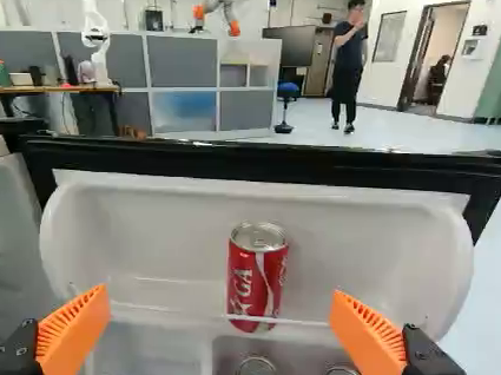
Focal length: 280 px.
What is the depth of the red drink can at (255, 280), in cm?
27.1
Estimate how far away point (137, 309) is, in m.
0.303
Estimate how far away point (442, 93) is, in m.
5.693
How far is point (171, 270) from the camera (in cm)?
33.6
